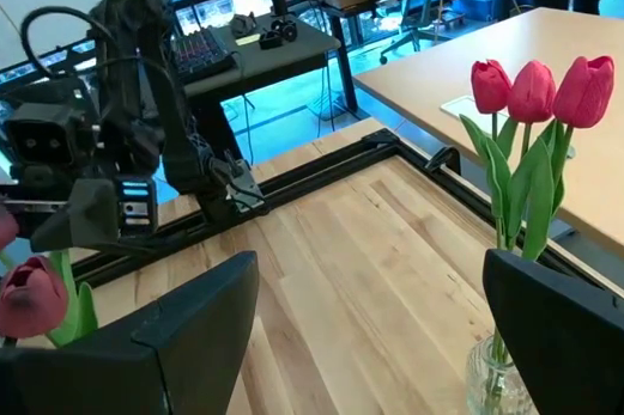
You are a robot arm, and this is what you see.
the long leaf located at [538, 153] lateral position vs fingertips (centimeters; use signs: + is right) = 14
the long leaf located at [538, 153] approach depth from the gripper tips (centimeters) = 19
